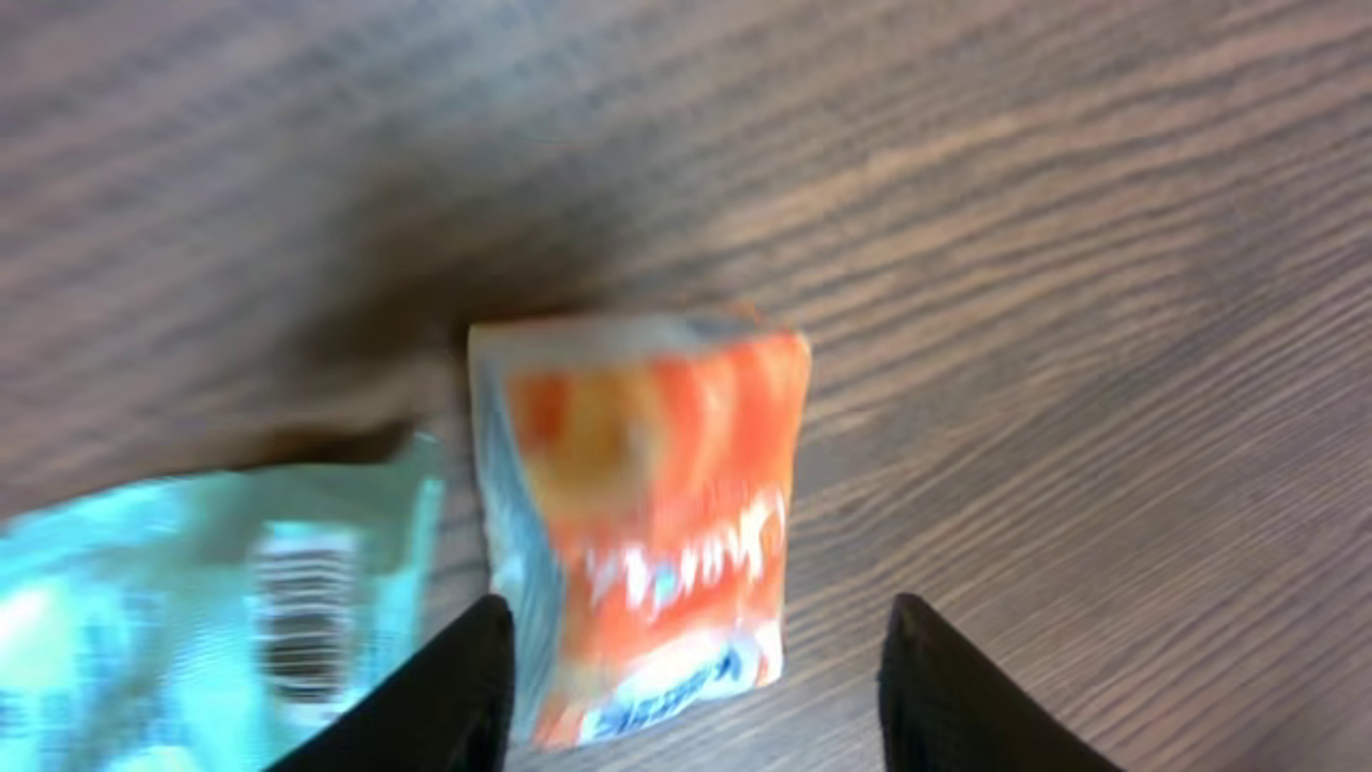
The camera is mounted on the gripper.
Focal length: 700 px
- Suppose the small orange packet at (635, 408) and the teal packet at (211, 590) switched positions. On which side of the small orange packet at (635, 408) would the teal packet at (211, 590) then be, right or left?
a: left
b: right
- b
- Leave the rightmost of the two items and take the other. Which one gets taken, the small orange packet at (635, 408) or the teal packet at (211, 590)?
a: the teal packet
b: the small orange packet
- a
